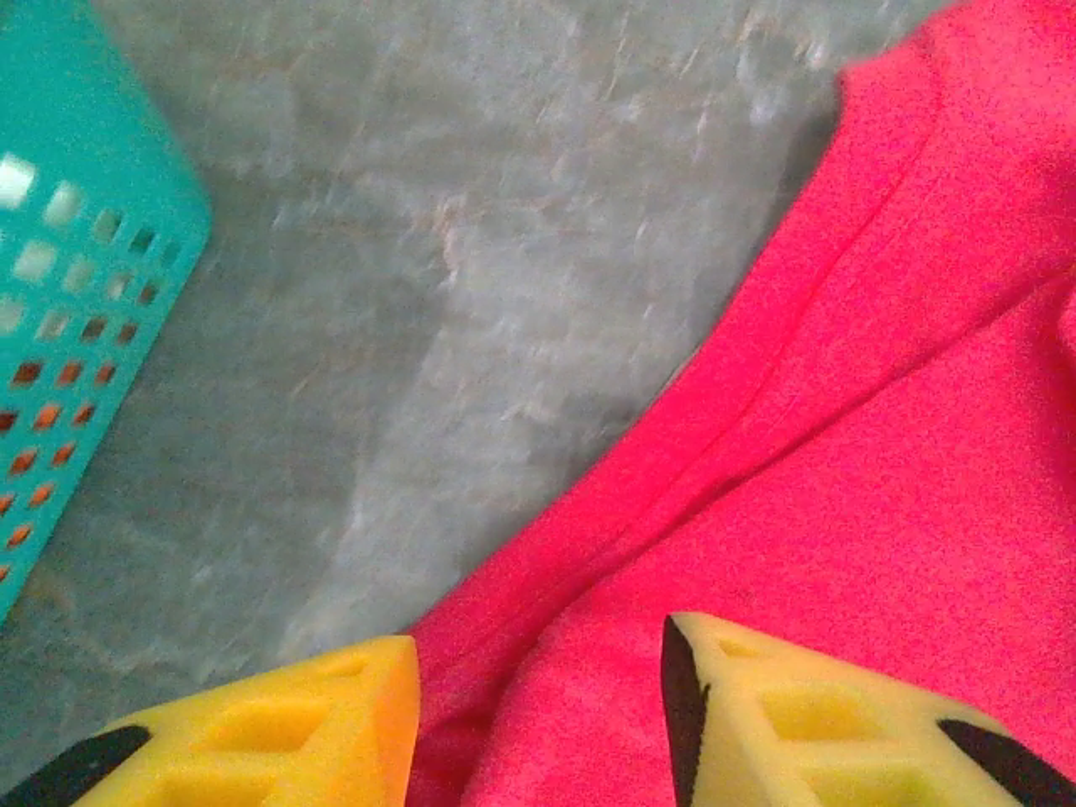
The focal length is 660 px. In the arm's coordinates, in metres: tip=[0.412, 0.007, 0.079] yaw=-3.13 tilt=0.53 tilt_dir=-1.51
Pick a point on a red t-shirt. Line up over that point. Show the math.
Red t-shirt: at (839, 421)
Going straight down, the gripper lands at: (549, 572)
Gap right in the picture ~ 0.069 m
Gap up in the picture ~ 0.035 m
Picture right, in the arm's axes = (cos(yaw), sin(yaw)) = (cos(-3.13), sin(-3.13)) = (-1.000, -0.012)
Picture up, in the arm's axes = (-sin(yaw), cos(yaw)) = (0.012, -1.000)
Move = gap right * picture right + gap up * picture up = 0.069 * (-1.000, -0.012) + 0.035 * (0.012, -1.000) = (-0.069, -0.036) m
Goal = tip + move = (0.412, 0.007) + (-0.069, -0.036) = (0.343, -0.029) m
Distance to move = sqrt((-0.069)**2 + (-0.036)**2) = 0.078 m
Already lined up (within 0.02 m)? 0.078 >= 0.02, so no
